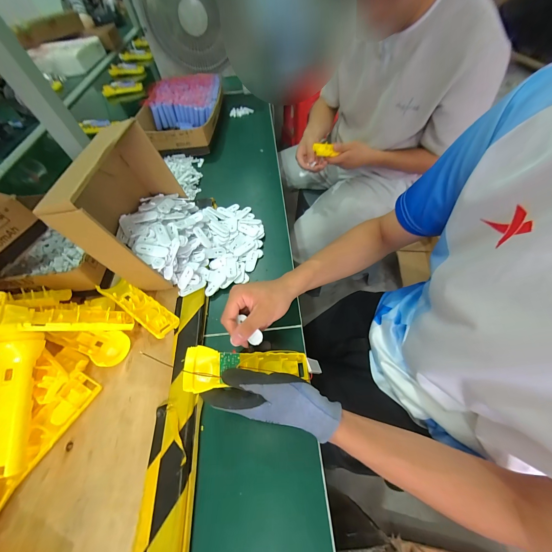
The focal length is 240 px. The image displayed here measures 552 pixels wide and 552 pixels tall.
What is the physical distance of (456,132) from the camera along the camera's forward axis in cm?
60.4

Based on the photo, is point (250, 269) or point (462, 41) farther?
point (462, 41)

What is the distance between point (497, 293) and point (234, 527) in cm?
37.0

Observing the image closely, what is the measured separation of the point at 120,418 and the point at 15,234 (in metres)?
0.33

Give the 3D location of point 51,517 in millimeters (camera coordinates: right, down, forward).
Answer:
(-259, 279, 281)

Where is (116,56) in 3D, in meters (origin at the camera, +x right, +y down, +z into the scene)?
(-0.798, -1.100, 1.221)

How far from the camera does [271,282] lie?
1.198ft

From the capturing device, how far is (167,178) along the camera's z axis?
470mm

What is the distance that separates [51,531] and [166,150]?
0.77 metres

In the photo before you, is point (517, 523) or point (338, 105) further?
point (338, 105)

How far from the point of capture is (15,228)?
1.238 ft

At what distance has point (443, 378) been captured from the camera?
0.29 m

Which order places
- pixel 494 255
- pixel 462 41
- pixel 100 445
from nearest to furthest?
pixel 494 255 < pixel 100 445 < pixel 462 41

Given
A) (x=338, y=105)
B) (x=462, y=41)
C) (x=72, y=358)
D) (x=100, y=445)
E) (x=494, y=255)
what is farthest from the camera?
(x=338, y=105)

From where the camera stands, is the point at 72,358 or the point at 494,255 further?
the point at 72,358

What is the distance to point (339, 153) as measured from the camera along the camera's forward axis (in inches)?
28.27

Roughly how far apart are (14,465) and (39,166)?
3.780 feet

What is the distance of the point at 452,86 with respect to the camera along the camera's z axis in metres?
0.56

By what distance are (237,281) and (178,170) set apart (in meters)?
0.39

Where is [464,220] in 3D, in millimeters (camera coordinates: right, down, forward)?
(220, -65, 284)

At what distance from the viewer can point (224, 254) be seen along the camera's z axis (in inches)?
18.78

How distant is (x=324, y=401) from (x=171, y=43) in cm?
110.5

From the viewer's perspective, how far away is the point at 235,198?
582mm
